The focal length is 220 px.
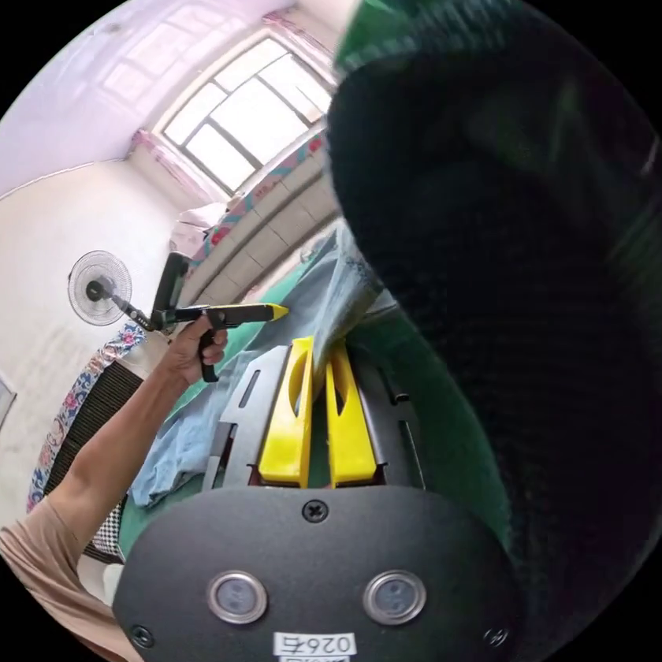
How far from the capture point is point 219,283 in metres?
1.56

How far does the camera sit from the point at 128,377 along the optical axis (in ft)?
4.06

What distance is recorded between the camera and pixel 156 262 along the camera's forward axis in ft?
7.08

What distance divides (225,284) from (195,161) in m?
2.96

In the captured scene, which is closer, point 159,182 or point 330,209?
point 330,209

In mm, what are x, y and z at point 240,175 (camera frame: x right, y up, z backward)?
(-1417, 2523, -2901)

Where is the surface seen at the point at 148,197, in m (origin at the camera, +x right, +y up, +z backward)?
(-2.753, 2.103, -2.334)

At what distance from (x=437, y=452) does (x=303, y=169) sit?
4.933 ft

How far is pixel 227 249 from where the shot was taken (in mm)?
1412

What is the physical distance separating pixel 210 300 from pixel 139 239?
5.706 feet

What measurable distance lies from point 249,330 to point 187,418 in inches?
12.00

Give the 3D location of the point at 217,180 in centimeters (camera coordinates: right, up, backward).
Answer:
(-182.9, 249.0, -288.2)

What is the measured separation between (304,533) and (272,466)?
25 millimetres

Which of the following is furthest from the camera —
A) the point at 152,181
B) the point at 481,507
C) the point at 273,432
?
the point at 152,181

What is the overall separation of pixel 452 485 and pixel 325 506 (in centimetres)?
13.6

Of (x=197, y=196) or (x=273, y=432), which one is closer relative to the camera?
(x=273, y=432)

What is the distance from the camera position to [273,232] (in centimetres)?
138.6

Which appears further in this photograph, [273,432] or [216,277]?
[216,277]

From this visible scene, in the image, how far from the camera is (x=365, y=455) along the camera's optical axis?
0.06 m

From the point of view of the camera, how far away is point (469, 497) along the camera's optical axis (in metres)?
0.11

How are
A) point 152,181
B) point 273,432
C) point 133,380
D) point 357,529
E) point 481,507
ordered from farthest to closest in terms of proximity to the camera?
point 152,181
point 133,380
point 481,507
point 273,432
point 357,529

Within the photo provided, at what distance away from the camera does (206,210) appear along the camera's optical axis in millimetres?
2439

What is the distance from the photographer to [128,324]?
1.44 m
